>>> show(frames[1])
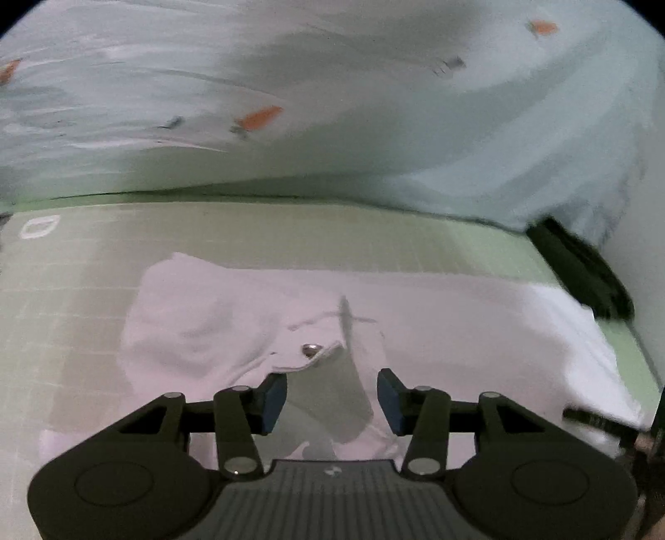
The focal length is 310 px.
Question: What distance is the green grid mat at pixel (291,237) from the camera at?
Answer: about 416 millimeters

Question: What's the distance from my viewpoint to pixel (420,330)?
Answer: about 348 millimeters

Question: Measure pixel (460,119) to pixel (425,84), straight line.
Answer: about 84 millimeters

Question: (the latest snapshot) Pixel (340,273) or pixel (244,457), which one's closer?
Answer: pixel (244,457)

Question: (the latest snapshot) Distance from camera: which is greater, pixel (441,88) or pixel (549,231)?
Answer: pixel (549,231)

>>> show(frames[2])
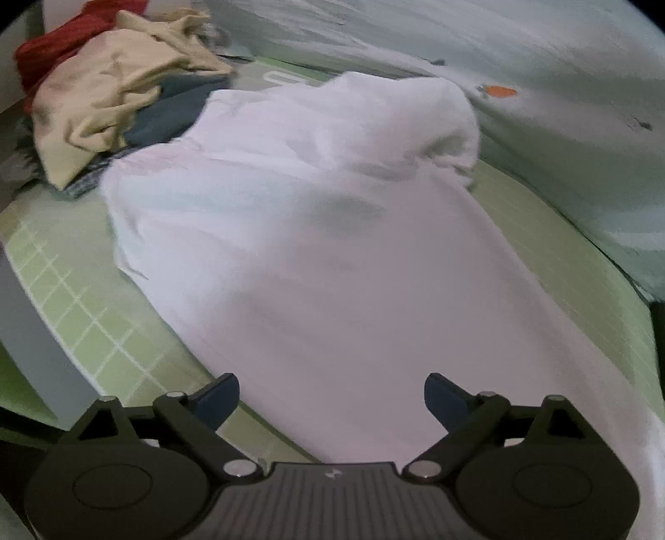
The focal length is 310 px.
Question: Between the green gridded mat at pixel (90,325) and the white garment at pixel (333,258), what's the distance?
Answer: about 247 millimeters

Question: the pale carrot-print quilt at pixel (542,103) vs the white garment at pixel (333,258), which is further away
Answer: the pale carrot-print quilt

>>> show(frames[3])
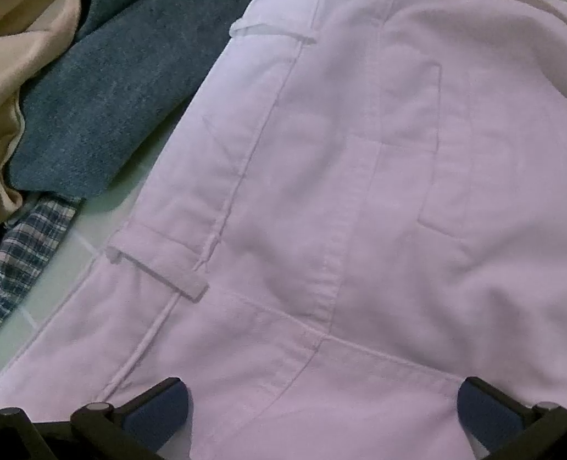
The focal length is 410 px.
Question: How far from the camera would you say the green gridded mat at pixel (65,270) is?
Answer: about 173 millimeters

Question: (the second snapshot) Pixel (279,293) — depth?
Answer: about 276 millimeters

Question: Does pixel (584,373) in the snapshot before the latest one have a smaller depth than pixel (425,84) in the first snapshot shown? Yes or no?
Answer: yes

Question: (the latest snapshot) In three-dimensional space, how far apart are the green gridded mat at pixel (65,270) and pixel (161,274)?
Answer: about 63 millimeters

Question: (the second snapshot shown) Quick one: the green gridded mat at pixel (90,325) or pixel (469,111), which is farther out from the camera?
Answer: pixel (469,111)

